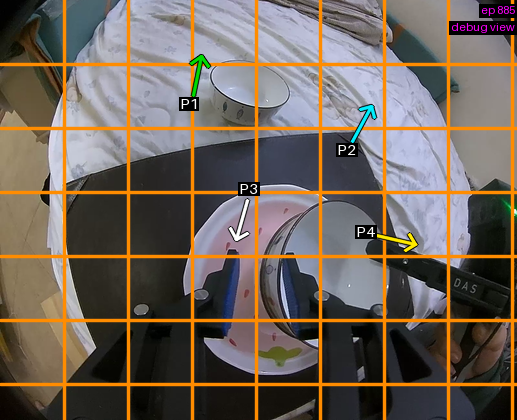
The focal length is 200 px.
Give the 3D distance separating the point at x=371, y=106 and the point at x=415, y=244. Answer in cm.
31.2

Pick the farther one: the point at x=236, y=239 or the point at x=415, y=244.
point at x=415, y=244

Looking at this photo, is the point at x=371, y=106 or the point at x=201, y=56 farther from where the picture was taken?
point at x=371, y=106

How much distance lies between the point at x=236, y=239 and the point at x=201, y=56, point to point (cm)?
33.1

